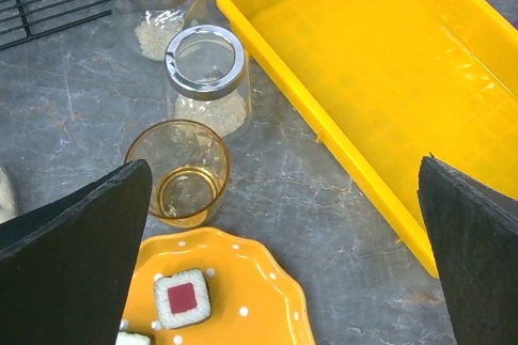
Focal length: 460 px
Do you know how far the fingertips are from the metal-rimmed jar seen at (x=205, y=58)? about 26.6 cm
Measure how far the yellow tray seen at (x=413, y=79) is from the gripper's fingertips. about 40.6 cm
